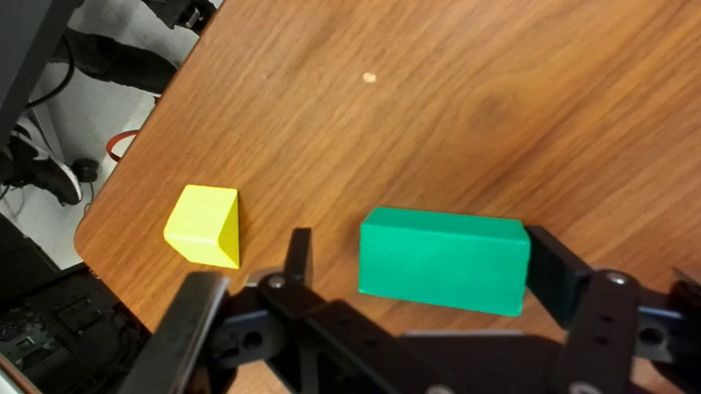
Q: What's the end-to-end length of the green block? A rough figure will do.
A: 64mm.
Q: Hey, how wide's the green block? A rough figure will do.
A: 39mm.
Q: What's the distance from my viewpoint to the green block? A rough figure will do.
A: 158mm.
